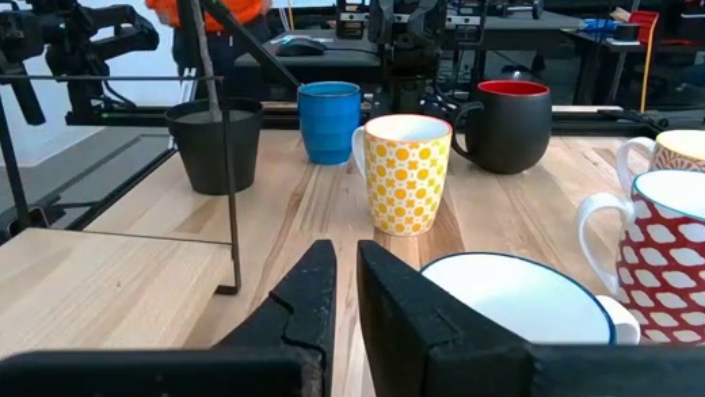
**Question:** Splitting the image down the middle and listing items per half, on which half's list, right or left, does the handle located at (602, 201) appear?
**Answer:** right

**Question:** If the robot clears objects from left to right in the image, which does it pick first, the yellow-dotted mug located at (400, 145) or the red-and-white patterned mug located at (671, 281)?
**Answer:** the yellow-dotted mug

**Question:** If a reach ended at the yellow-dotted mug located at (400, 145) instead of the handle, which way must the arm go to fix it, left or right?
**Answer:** right

